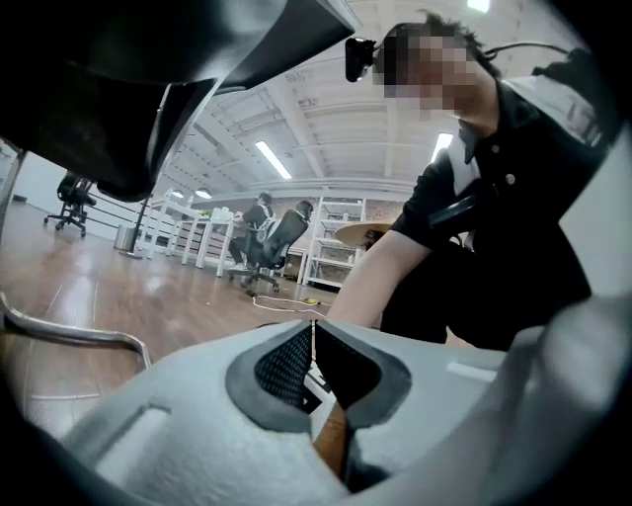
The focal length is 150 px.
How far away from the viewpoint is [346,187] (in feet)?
12.293

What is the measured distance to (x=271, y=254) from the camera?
1629 millimetres

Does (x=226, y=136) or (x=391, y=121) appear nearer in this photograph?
(x=391, y=121)

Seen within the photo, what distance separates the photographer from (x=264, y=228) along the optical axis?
1.662 m

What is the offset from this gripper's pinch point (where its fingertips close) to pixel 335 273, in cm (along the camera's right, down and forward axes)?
(47.2, 51.3, 331.7)

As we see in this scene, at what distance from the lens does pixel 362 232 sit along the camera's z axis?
46.02 inches

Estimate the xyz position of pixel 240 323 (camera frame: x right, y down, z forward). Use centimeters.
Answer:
(-36.9, 37.1, 64.7)

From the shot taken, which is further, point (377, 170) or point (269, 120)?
point (377, 170)

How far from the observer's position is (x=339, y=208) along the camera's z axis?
3341mm

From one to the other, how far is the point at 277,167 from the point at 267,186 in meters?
1.481

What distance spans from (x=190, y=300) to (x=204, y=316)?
22.1 cm

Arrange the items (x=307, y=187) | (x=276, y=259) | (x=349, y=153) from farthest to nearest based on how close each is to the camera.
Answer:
(x=307, y=187), (x=349, y=153), (x=276, y=259)

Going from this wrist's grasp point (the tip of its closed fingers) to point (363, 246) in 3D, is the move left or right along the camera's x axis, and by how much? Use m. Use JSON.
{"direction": "right", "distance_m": 0.523}

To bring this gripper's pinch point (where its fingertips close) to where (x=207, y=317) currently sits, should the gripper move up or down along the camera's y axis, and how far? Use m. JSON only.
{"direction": "down", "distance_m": 0.278}

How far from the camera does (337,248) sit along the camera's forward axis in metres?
3.543

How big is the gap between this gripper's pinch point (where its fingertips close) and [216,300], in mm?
1024

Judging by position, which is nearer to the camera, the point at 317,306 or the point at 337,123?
the point at 317,306

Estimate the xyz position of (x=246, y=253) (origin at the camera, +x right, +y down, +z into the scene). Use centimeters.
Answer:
(-80.4, 5.1, 165.2)

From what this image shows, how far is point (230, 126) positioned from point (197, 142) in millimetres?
1120

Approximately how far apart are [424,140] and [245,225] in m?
3.471

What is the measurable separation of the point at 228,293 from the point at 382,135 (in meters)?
3.464

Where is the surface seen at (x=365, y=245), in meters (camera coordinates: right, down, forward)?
(0.540, -0.038, 1.519)

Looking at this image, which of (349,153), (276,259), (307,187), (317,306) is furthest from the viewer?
(307,187)

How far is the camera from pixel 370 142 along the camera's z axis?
2350mm

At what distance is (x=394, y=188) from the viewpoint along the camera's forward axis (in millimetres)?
3139

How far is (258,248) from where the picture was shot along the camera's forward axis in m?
1.637

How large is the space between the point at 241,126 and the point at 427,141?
3.830 metres
